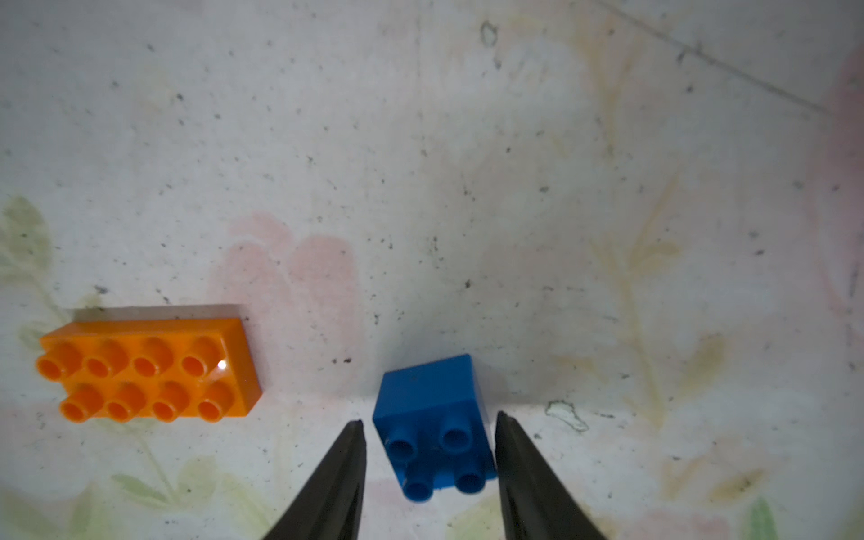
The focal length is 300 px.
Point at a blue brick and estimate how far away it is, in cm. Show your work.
Location: (433, 410)
Edges: (382, 442), (483, 420)
Size in pixels = √((483 − 382)² + (442 − 420)²) = 103 px
Physical size ≈ 2.9 cm
Depth = focal length × physical size / size in pixels = 300 × 2.9 / 103 = 8.4 cm
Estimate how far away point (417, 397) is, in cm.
9.1
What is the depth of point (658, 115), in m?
0.08
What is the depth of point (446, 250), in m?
0.09
